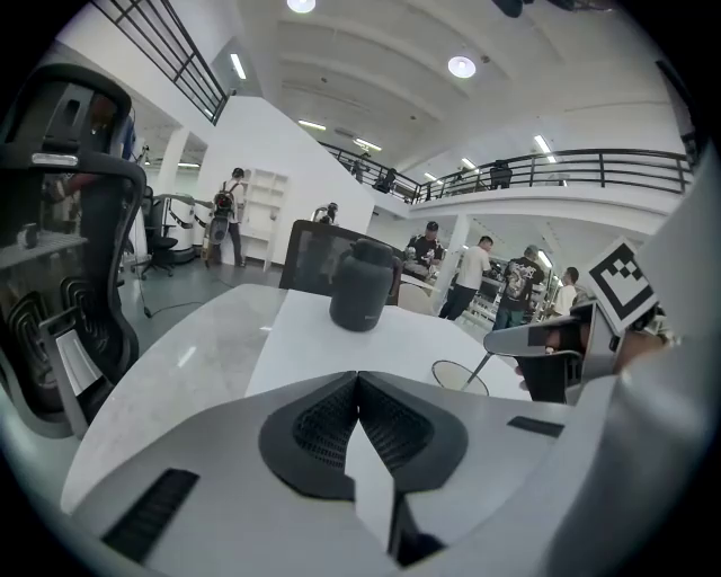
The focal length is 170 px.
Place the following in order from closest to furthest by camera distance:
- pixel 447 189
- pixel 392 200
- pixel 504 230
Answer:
pixel 504 230, pixel 447 189, pixel 392 200

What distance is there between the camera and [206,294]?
158.6 cm

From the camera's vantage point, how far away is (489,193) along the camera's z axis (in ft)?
7.416

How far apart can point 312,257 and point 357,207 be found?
3.099 m

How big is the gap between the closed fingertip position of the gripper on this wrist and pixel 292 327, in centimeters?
27.2

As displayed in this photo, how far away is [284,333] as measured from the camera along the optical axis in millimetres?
311

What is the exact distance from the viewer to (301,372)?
0.233 m

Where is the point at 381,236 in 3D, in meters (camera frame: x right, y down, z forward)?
(0.714, -1.666, 5.054)

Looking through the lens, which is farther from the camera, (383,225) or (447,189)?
(383,225)

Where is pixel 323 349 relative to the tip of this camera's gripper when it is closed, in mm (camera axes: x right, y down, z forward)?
(-71, 57, 191)

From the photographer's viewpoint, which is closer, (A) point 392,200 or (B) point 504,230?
(B) point 504,230

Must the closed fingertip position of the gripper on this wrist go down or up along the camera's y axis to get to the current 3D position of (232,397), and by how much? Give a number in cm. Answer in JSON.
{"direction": "down", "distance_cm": 7.3}

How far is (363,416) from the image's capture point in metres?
0.094

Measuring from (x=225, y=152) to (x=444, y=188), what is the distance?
16.133ft

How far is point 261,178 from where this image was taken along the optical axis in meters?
2.547

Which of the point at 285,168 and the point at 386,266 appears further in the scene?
the point at 285,168

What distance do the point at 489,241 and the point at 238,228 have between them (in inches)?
161.07

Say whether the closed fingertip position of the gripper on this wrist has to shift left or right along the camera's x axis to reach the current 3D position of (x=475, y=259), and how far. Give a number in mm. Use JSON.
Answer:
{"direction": "right", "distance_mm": 1713}

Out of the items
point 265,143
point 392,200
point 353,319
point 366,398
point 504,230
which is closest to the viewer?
point 366,398

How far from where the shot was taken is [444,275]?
10.797ft

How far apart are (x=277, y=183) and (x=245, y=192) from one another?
0.637 m

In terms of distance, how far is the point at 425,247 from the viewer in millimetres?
2237

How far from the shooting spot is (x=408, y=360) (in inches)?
13.56

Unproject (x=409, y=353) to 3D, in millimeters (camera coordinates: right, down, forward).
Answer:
(120, 147, 374)

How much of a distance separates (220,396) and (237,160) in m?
3.906

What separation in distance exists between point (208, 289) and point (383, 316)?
7.366 ft

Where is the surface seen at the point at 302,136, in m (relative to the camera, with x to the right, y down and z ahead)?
(-1.044, -2.890, 2.472)
